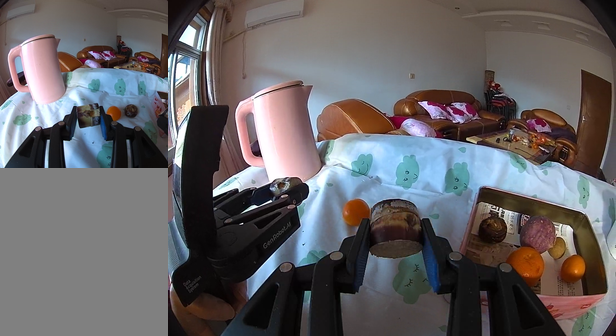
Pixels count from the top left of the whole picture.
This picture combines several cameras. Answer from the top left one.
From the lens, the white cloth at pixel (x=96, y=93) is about 26 centimeters away.
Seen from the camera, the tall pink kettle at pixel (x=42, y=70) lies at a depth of 20 centimeters.
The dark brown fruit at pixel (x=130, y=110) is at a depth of 17 centimeters.
